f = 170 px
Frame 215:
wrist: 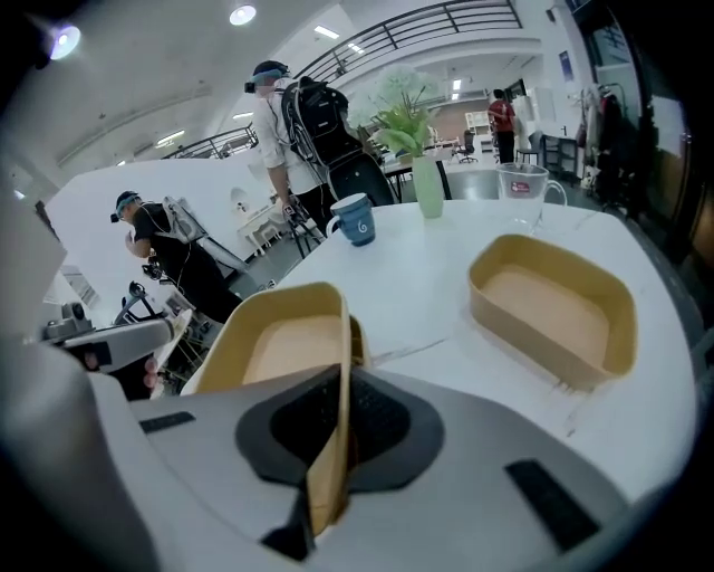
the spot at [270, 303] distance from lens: 17 centimeters
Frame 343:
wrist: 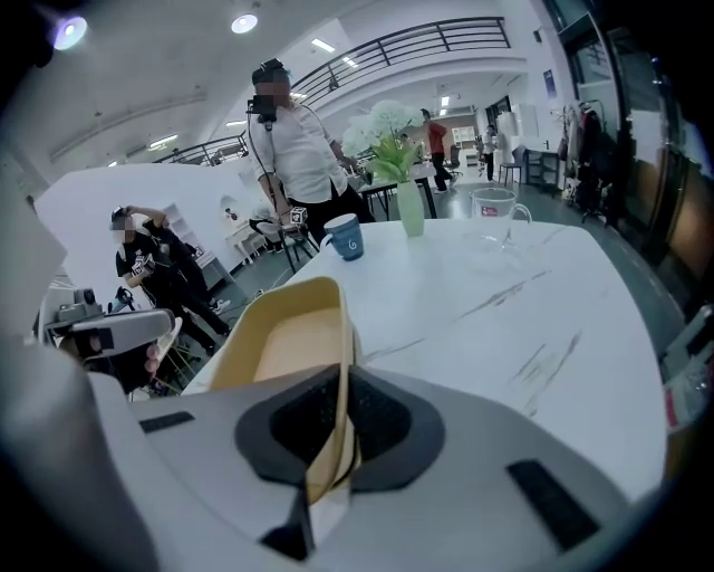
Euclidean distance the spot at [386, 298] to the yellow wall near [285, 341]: 16 centimeters
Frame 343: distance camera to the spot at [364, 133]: 21 centimeters
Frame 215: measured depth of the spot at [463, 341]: 14 centimeters
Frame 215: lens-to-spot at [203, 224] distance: 243 centimeters
